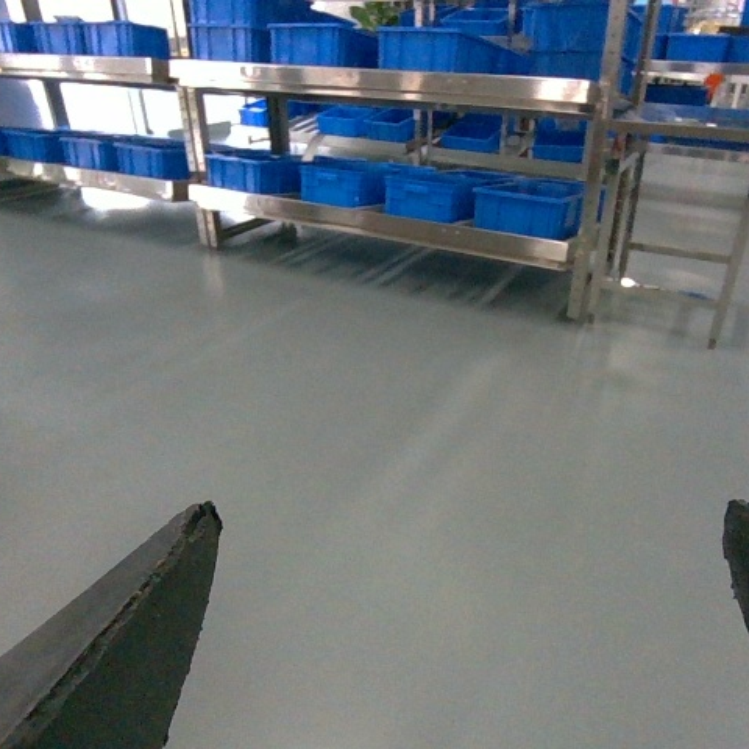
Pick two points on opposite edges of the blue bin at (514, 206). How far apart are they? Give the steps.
Physical span ~ 40.4 cm
Opposite edges: (477, 204), (581, 211)
Span in the image = sqrt((581 - 477)**2 + (211 - 204)**2) = 104 px
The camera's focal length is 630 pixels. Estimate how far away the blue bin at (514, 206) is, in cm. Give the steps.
Distance = focal length * physical span / span in the image = 630 * 40.4 / 104 = 244.7 cm
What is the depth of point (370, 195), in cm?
271.9
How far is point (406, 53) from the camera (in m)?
2.289
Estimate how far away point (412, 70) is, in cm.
225.4
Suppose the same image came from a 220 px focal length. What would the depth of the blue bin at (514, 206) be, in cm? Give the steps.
Distance = focal length * physical span / span in the image = 220 * 40.4 / 104 = 85.5 cm
